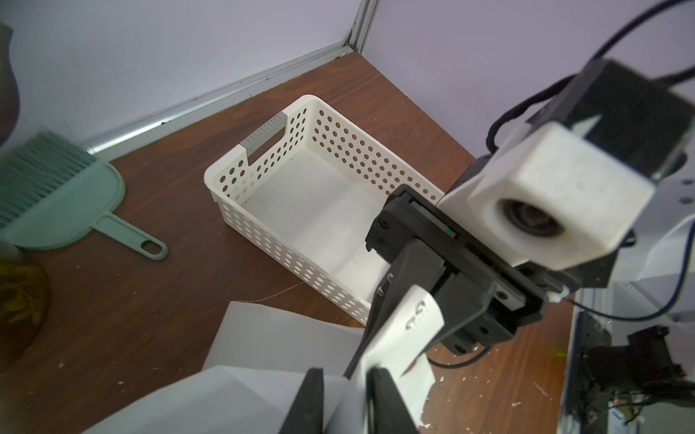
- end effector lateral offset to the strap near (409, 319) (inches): right 0.9
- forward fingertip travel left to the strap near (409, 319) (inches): 0.3
